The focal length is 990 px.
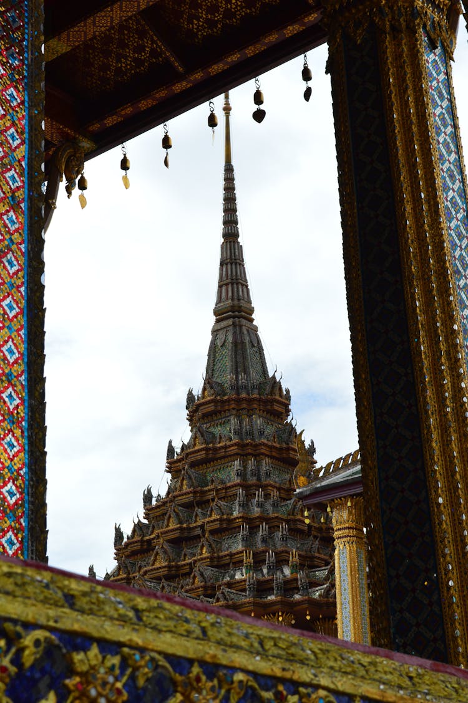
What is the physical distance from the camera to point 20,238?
3.30 meters

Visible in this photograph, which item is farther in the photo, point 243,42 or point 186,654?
point 243,42

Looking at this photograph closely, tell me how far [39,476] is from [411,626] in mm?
1558

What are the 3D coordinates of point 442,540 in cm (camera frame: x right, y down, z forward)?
(78, 71, 368)

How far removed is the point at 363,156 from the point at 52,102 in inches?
99.4

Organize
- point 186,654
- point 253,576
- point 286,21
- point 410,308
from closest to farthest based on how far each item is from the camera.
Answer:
point 186,654 < point 410,308 < point 286,21 < point 253,576

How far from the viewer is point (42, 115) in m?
3.60

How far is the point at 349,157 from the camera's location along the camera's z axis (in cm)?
454

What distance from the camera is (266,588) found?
909 inches

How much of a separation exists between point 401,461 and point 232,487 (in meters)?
22.4

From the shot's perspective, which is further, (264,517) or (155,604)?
(264,517)

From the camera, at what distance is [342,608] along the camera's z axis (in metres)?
13.3

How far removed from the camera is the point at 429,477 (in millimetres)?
3803

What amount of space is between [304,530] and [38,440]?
2236cm

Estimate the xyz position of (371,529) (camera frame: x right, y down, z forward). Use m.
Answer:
(0.55, 0.71, 3.92)

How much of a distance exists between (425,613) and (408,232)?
1.58 metres

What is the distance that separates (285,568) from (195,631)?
22074 mm

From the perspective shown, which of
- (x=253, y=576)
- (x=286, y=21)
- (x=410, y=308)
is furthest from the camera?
(x=253, y=576)

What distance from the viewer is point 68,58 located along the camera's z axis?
20.0 ft

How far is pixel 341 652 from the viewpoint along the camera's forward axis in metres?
1.95

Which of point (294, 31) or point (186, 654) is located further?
point (294, 31)

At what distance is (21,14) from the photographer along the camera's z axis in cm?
370

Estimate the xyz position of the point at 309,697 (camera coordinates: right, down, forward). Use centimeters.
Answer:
(14, 63, 180)
